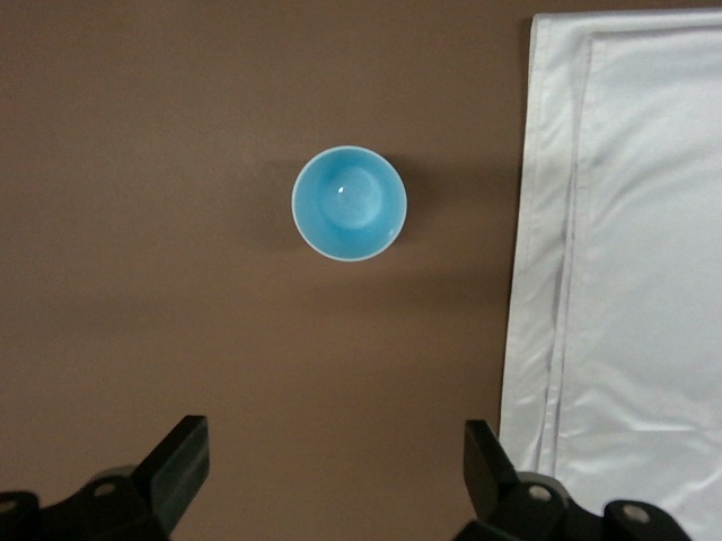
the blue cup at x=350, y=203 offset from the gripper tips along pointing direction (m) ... 0.21
